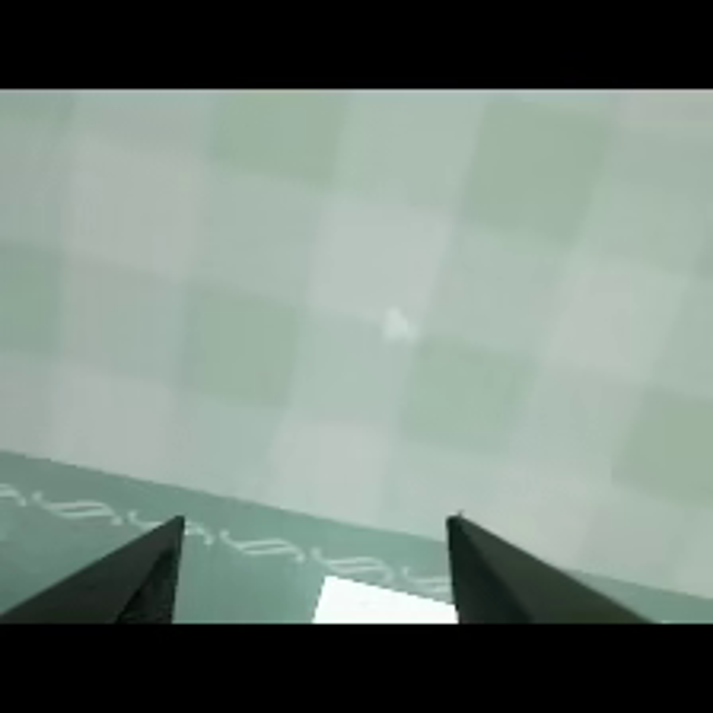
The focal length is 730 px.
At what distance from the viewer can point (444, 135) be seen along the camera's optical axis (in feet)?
0.743

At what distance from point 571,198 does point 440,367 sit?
2.70 inches

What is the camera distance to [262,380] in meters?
0.256

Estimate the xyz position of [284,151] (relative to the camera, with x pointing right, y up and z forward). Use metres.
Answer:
(-0.008, 0.077, 0.228)

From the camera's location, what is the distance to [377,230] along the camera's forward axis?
23.7 cm

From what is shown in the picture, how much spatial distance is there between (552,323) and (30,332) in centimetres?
17.8

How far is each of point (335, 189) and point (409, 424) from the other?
86mm

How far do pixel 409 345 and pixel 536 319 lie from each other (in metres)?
0.044

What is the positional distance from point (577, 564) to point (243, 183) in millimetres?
187

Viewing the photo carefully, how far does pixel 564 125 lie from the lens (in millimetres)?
226

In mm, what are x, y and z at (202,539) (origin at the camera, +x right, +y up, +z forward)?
(-41, -55, 280)

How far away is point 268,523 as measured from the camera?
0.905 feet

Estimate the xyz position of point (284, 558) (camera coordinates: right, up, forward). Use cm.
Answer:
(-0.9, -6.3, 28.2)

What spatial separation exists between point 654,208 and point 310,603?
0.189m

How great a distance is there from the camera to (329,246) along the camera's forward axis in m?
0.239

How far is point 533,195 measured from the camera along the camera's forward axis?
0.233 metres

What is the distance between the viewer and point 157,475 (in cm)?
27.0

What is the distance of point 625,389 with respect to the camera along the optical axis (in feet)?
0.838
